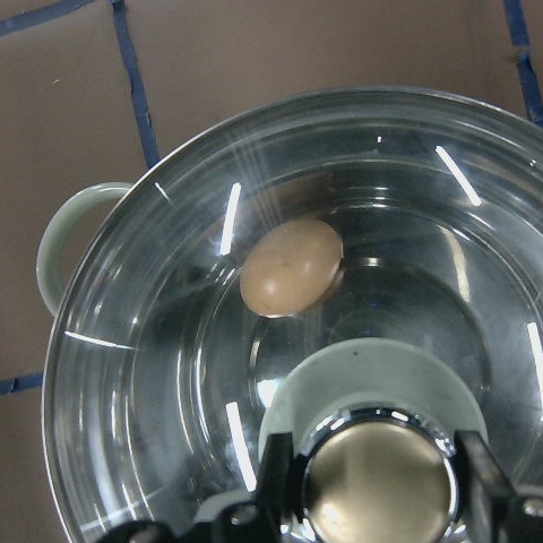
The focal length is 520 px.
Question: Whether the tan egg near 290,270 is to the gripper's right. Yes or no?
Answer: no

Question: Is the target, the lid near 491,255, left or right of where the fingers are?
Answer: right

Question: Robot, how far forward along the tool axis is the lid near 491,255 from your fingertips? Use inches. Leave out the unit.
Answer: 3.6

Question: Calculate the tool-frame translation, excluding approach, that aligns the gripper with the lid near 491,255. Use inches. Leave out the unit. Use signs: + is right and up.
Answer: [2.4, 2.3]

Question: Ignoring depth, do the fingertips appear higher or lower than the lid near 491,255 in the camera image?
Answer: lower

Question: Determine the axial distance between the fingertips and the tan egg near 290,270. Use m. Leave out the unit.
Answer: 0.102

